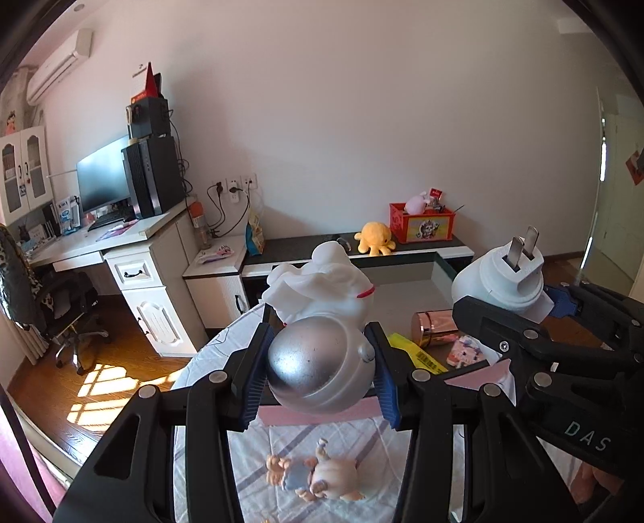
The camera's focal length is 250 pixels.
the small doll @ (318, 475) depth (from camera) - 14.7 cm
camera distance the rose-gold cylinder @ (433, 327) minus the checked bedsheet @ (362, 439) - 6.8 cm
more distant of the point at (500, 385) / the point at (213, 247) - the point at (213, 247)
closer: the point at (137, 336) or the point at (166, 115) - the point at (166, 115)
